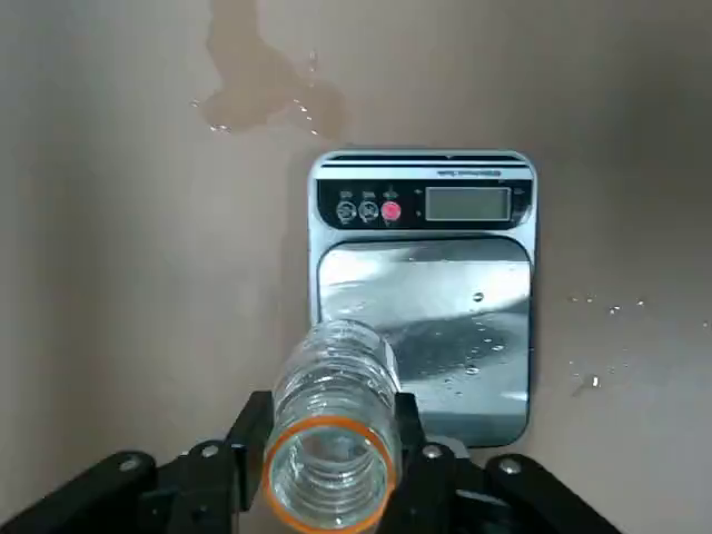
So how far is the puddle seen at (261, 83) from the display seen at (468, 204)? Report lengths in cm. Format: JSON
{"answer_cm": 16.0}

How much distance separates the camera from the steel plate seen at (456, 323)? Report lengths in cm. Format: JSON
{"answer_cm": 27.4}

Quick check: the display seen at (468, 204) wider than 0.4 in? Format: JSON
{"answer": true}

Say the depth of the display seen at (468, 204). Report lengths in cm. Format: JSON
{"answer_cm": 27.9}

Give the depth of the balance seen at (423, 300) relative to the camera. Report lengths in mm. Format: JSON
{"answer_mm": 273}

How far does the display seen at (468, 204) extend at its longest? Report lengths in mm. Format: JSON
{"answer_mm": 54}

